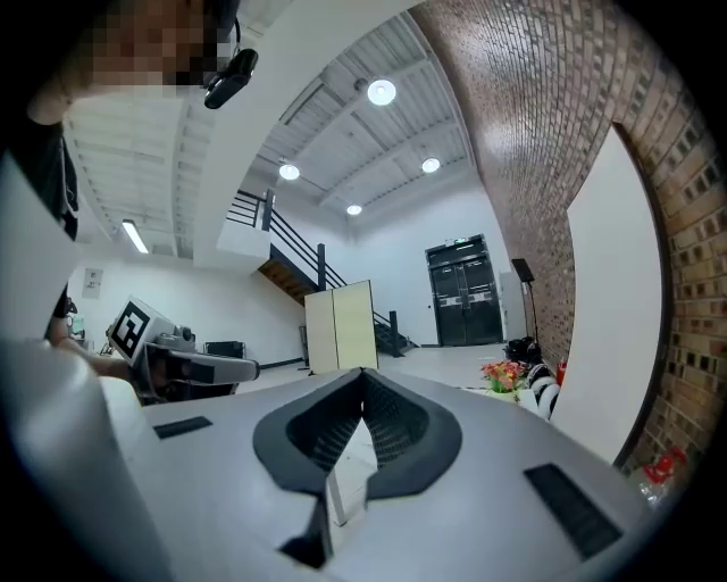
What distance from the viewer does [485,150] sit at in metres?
2.533

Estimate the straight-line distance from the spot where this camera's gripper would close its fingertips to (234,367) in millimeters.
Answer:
139

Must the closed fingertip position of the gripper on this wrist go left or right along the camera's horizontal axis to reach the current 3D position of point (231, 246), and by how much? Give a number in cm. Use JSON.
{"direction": "left", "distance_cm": 247.0}

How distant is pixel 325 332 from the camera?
3.397 metres

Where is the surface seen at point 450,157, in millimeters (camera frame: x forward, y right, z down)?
(4618, 2931, -4390)

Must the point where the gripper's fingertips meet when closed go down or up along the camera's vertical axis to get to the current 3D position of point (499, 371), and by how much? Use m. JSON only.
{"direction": "down", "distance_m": 0.267}

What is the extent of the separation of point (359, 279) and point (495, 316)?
5.041 m

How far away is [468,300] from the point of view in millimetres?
4720

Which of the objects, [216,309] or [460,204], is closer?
[216,309]

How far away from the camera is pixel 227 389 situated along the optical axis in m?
0.149

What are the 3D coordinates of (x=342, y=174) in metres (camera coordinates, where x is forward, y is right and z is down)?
(5.257, -0.742, -3.874)

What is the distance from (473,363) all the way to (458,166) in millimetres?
6129

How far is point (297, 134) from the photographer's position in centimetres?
356.6

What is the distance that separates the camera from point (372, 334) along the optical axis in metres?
2.793

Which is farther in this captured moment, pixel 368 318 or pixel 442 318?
pixel 442 318

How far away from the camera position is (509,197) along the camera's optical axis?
2337 millimetres

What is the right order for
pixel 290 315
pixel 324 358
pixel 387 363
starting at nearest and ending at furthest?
pixel 324 358, pixel 387 363, pixel 290 315

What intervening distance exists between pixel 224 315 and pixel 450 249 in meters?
6.651

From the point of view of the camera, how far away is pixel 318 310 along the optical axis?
3562mm

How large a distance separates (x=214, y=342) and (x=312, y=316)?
7.560ft

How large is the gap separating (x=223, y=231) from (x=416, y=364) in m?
4.877

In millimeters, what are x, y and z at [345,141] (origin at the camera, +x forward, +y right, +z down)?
(4006, -517, -4151)

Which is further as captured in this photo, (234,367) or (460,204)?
(460,204)

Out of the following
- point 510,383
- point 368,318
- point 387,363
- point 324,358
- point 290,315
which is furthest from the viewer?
point 290,315

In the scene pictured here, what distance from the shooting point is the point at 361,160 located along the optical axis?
478.1cm

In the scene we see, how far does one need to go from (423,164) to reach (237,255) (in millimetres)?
5242

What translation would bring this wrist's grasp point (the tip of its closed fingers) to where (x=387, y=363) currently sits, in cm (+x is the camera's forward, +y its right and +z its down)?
(393.4, 60.5, 186.2)
